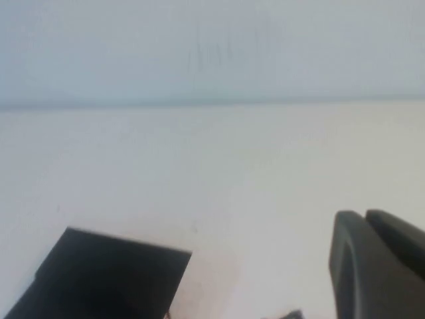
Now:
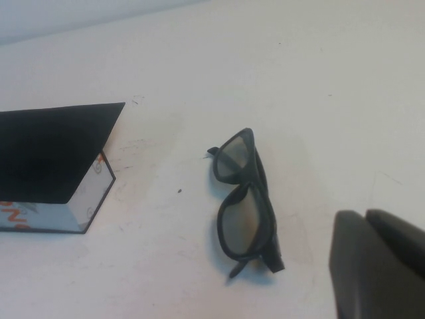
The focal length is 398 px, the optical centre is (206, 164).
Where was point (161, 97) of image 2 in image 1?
[216, 238]
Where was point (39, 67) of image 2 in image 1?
[104, 167]
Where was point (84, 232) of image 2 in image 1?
out of view
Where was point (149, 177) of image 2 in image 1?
out of view
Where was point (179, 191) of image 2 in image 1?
out of view
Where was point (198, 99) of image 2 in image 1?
[250, 250]
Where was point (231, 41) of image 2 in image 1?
[284, 179]
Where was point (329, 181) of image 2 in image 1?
out of view
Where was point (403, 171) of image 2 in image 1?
out of view
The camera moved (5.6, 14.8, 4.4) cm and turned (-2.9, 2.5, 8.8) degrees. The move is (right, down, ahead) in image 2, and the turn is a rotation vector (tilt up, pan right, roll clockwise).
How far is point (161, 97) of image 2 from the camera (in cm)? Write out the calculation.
In image 1: (216, 238)
Lens distortion: small
Without the rotation = (216, 238) rotated by (2.9, -2.5, -8.8) degrees = (208, 216)
Parallax in y = 216 - 97 = 119 px
Pixels from centre = 216 - 164 = 52 px
Depth = (focal length * move down - pixels from centre * move ahead) / parallax = (398 * 14.8 - 52 * 4.4) / 119 = (5890.4 - 228.8) / 119 = 5661.6 / 119 = 47.6 cm
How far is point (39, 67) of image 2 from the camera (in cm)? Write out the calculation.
In image 1: (104, 167)
Lens distortion: small
Without the rotation = (104, 167) rotated by (2.9, -2.5, -8.8) degrees = (85, 164)
Parallax in y = 164 - 67 = 97 px
Pixels from centre = 164 - 164 = 0 px
Depth = (focal length * move down - pixels from centre * move ahead) / parallax = (398 * 14.8 - 0 * 4.4) / 97 = (5890.4 - 0) / 97 = 5890.4 / 97 = 60.7 cm
